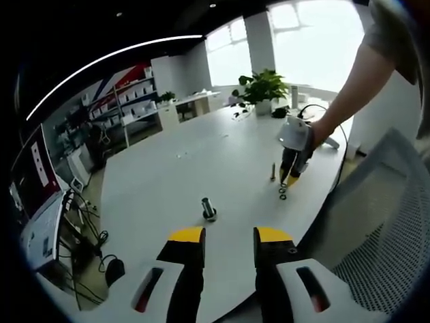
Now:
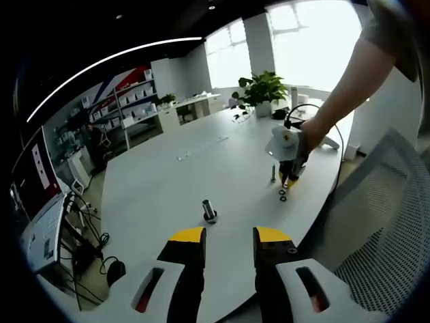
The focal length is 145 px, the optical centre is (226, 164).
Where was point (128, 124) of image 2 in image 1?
[127, 122]
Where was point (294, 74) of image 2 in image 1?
[295, 71]
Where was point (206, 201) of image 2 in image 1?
[206, 199]
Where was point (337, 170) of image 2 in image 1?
[338, 169]
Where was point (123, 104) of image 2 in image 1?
[123, 102]
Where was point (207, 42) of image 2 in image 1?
[207, 40]
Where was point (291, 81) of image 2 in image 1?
[291, 80]
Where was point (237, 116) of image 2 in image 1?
[237, 114]
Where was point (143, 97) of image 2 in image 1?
[143, 95]
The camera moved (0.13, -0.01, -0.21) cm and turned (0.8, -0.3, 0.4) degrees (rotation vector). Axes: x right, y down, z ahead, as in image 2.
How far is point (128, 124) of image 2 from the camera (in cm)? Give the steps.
Match in image 1: (127, 122)
Lens distortion: too large to triangulate
Estimated depth: about 219.8 cm
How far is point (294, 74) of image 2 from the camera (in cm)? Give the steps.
Match in image 1: (295, 71)
Lens distortion: too large to triangulate
Estimated depth: about 202.2 cm
